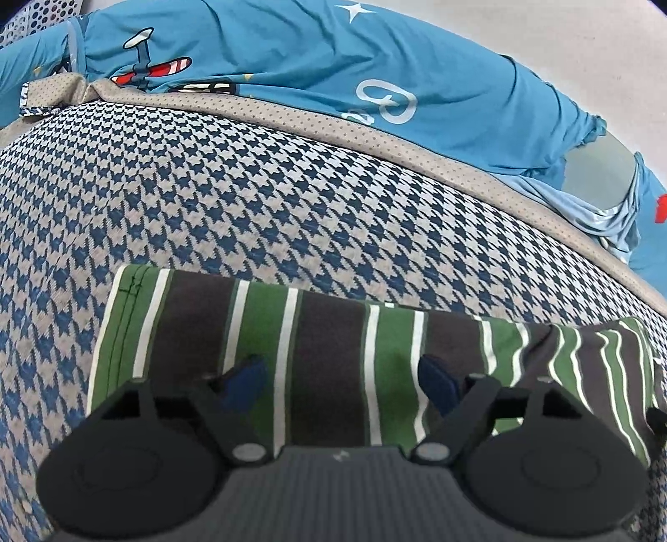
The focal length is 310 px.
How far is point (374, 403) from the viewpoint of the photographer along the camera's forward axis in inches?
6.32

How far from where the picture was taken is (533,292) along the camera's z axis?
9.88 inches

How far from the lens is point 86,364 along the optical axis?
131mm

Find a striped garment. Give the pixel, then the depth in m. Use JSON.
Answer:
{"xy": [325, 355], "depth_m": 0.171}

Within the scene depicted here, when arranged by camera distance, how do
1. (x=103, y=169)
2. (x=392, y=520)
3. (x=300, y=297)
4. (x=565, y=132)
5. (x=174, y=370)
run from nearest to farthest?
(x=392, y=520) < (x=174, y=370) < (x=300, y=297) < (x=103, y=169) < (x=565, y=132)

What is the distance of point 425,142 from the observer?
32.9 cm

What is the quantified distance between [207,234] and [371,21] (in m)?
0.310

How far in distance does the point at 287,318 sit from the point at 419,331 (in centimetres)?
8.0

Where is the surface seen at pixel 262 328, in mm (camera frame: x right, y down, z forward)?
(-43, 22, 169)

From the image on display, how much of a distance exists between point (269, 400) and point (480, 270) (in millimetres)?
198

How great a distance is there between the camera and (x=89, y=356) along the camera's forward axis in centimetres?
13.4

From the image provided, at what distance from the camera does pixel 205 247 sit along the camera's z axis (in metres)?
0.202

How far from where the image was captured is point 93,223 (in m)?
0.179

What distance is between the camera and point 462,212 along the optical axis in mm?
294

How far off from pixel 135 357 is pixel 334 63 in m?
0.352

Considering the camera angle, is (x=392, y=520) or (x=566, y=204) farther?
(x=566, y=204)

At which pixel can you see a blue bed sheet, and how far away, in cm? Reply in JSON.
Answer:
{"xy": [375, 62], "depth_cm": 29.0}

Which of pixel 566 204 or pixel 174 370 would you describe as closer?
pixel 174 370

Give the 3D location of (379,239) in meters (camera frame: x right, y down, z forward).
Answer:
(0.030, -0.038, 0.242)
